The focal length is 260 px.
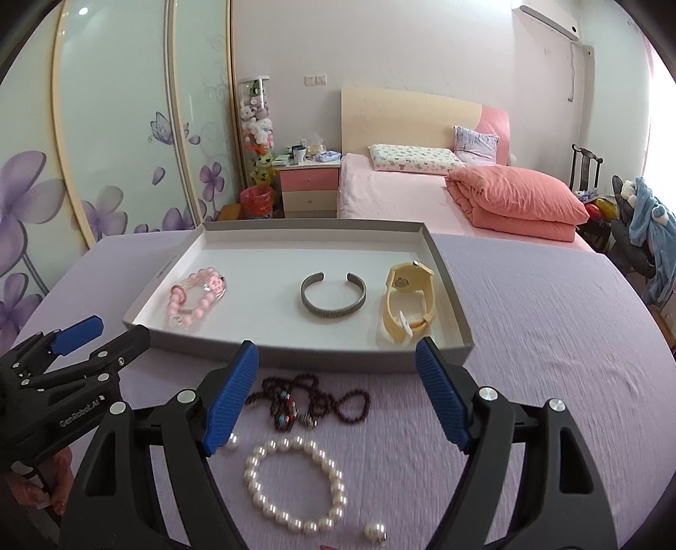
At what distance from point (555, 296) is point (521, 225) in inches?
35.46

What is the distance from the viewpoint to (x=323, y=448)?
14.8 cm

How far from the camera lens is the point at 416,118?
1679mm

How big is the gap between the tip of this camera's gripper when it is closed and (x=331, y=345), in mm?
90

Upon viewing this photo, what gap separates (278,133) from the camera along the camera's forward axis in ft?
6.03

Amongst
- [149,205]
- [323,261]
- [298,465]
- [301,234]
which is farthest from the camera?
[149,205]

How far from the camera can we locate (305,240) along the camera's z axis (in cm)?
34.7

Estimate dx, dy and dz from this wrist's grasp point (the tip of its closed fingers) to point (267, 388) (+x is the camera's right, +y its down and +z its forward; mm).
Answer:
(-54, 50, 51)

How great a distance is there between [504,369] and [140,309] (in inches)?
14.22

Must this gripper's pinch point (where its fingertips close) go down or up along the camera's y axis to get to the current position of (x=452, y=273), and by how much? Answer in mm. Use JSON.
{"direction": "up", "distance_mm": 38}

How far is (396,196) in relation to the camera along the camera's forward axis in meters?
1.26

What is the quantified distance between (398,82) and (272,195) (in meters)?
1.33

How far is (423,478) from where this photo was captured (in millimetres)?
125

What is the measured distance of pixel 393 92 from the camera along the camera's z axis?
1584 mm

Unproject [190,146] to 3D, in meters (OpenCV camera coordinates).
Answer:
(-0.863, -0.757, 1.225)

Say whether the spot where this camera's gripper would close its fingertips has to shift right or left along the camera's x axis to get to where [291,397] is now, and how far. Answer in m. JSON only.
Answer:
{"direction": "left", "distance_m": 0.035}

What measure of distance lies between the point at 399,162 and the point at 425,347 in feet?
5.40

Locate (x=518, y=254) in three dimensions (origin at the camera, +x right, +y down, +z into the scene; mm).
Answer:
(279, -32, 331)

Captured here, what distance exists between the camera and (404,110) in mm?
1652

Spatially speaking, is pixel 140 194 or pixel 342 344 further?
pixel 140 194

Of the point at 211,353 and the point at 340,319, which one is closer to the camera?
the point at 211,353

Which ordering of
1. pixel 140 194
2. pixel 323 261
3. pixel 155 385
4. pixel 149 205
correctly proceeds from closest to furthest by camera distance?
pixel 155 385
pixel 323 261
pixel 140 194
pixel 149 205

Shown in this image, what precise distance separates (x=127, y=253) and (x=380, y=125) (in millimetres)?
1895

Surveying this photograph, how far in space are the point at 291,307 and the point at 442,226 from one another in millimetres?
943

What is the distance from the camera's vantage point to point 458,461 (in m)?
0.13

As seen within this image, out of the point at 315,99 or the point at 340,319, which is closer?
the point at 340,319

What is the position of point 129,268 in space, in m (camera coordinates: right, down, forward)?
(-0.333, -0.011, 0.320)
